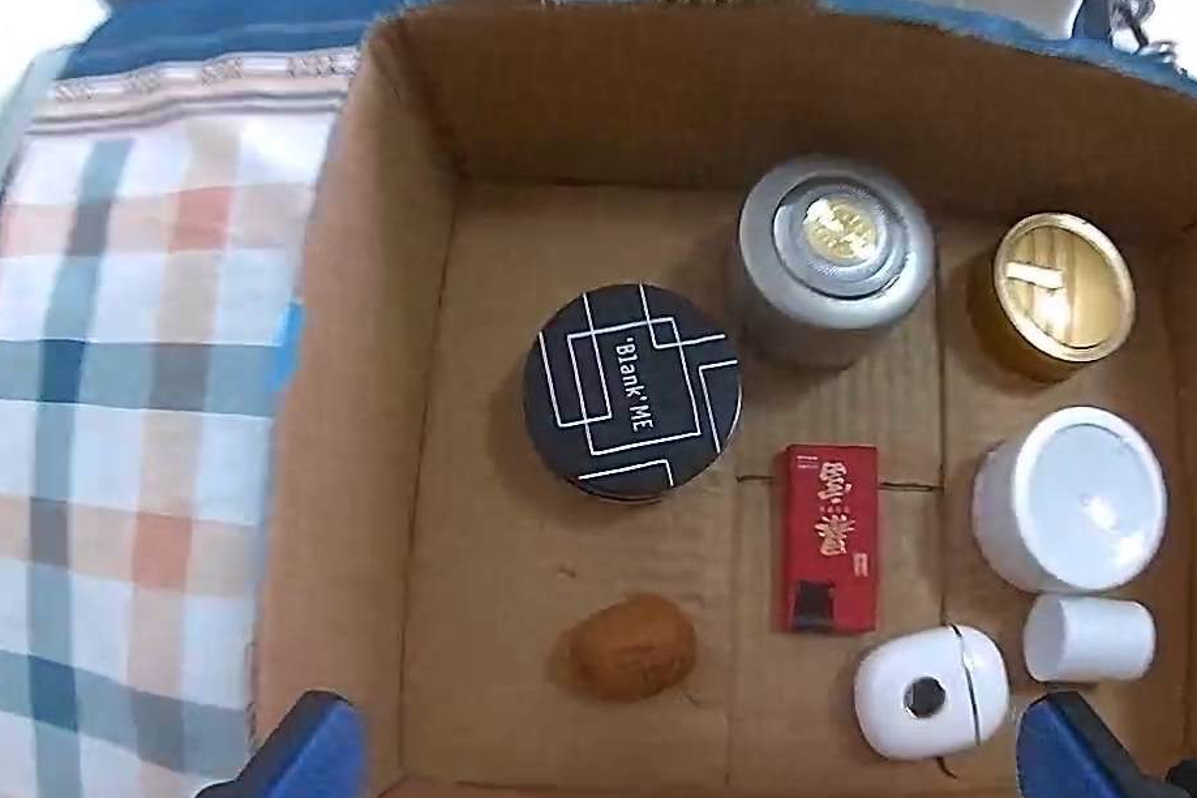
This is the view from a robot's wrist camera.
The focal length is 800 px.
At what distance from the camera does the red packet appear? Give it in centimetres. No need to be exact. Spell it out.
Twenty-nine centimetres
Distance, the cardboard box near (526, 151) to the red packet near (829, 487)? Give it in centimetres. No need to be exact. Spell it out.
Seventeen centimetres
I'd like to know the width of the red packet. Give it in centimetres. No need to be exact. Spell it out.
Four centimetres
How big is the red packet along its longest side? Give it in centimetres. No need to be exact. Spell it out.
Seven centimetres
